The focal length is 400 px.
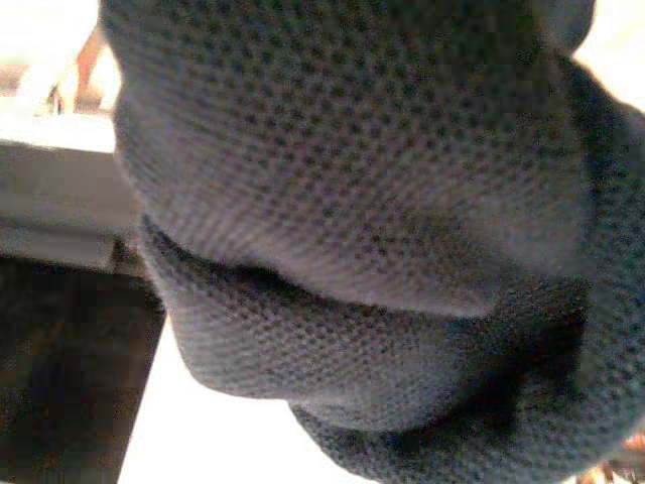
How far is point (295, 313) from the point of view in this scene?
5.4cm

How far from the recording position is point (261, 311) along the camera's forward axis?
0.177ft

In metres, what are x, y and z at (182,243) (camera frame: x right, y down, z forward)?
(-0.019, -0.001, 0.056)

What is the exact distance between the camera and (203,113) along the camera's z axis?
0.046 metres

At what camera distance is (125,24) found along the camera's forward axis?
0.050 metres

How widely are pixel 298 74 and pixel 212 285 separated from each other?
0.097 ft

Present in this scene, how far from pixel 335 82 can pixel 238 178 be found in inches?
0.82

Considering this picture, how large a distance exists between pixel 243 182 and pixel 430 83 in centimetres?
3.2

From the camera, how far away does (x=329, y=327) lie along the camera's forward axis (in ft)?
0.192

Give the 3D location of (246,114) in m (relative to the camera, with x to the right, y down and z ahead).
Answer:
(-0.008, -0.015, 0.045)

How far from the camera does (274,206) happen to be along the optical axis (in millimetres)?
50

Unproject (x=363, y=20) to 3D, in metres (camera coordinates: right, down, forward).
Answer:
(0.006, -0.033, 0.057)

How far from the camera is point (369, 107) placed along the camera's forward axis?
58 millimetres

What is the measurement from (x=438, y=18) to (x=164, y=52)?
39 millimetres

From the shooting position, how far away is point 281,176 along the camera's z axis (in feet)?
0.158

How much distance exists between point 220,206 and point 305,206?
0.011 m

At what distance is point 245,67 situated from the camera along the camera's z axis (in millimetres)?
44

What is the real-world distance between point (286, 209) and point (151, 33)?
0.027 m
